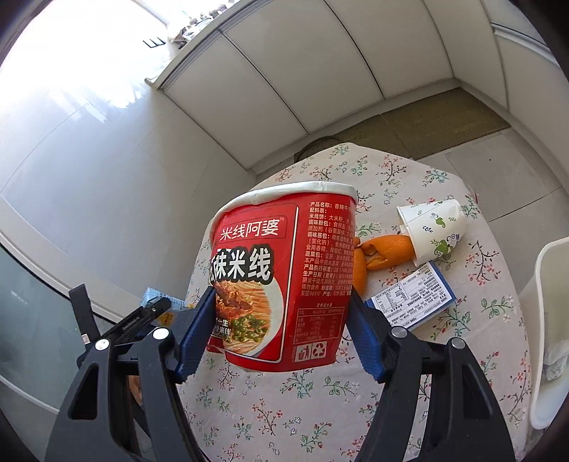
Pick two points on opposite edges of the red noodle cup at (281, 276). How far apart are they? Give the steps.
True size ~ 6.9 cm
Opposite edges: (208, 277), (352, 276)
Apparent size = sqrt((352 - 208)**2 + (277 - 276)**2) = 144 px
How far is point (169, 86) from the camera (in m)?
0.74
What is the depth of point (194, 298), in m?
0.48
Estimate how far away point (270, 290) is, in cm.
8.8
